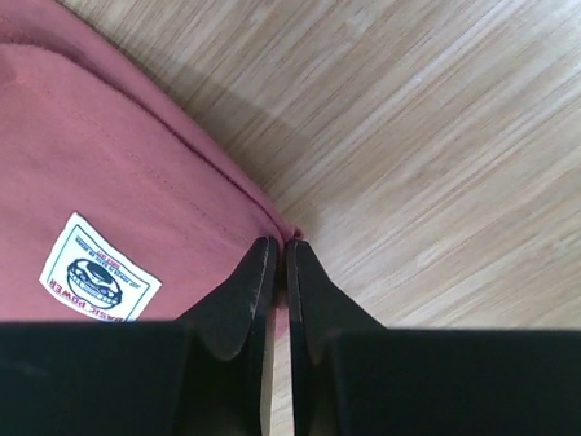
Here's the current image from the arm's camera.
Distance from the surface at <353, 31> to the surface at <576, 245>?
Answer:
The direct distance between the surface at <576, 245> and the surface at <353, 31> works out to 9.2 cm.
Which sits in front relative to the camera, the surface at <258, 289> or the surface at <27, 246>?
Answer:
For the surface at <258, 289> versus the surface at <27, 246>, closer to the camera is the surface at <258, 289>.
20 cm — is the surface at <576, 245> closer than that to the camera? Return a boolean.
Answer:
True
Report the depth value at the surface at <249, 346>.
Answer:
From where the picture was taken, the surface at <249, 346> is about 8.1 cm away.
